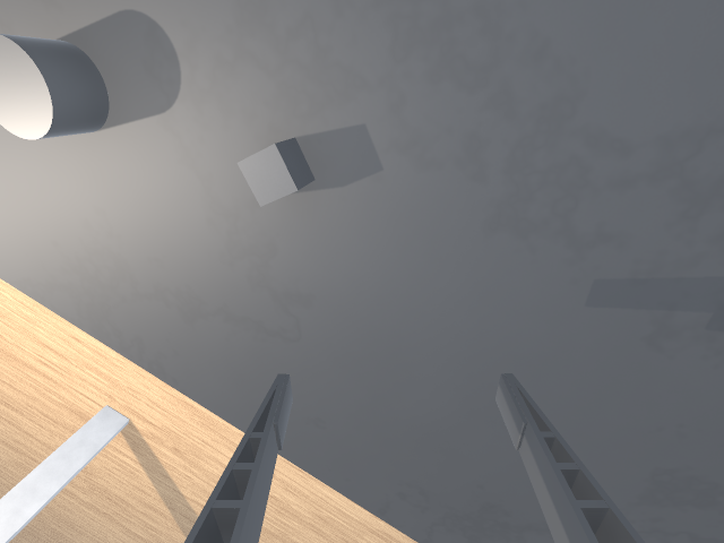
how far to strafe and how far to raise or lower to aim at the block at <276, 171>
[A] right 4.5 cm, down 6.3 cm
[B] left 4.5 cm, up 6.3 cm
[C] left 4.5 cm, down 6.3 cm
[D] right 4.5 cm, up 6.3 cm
B
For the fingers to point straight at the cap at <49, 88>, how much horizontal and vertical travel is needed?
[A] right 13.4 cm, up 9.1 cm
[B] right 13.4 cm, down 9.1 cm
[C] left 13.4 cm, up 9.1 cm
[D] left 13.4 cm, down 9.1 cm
C
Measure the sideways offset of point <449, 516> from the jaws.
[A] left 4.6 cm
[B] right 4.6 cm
B
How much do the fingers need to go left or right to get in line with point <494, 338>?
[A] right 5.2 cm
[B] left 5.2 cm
A
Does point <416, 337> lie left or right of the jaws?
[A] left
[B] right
B
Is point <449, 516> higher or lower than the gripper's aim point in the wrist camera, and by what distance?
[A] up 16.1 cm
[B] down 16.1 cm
B
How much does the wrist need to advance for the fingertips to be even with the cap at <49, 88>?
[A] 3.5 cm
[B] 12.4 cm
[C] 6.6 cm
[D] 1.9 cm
C
